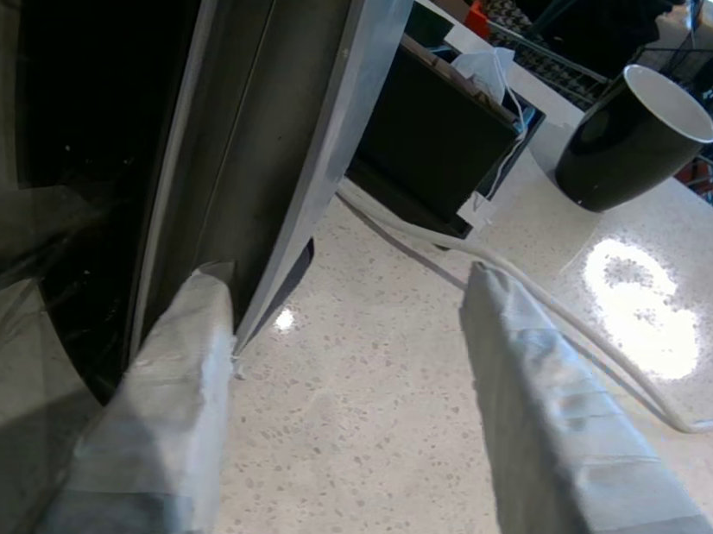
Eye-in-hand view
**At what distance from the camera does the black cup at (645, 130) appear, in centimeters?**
Roughly 43.9cm

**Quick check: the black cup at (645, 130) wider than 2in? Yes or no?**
Yes

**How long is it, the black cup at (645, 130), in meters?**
Roughly 0.132m

